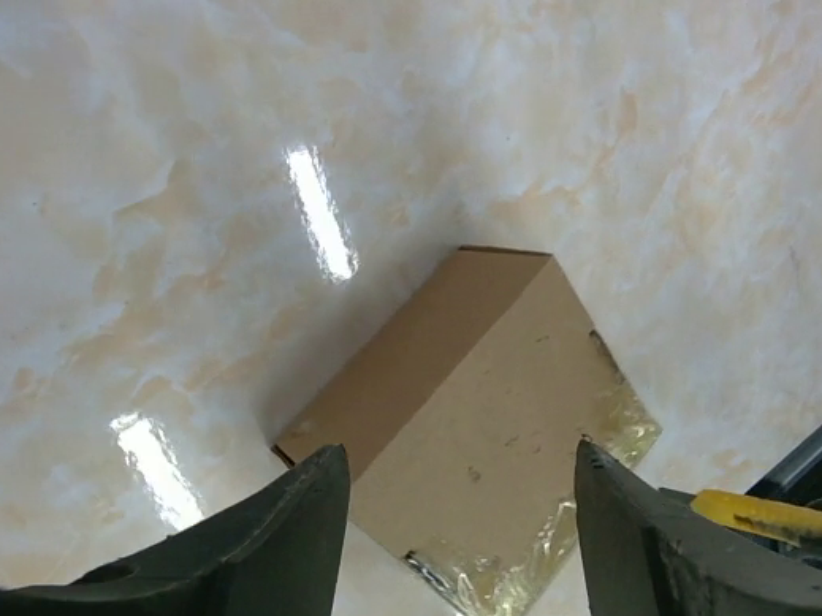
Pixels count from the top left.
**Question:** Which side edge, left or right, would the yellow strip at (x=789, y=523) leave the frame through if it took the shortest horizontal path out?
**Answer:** right

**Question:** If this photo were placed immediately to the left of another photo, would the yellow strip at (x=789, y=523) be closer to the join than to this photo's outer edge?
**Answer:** yes

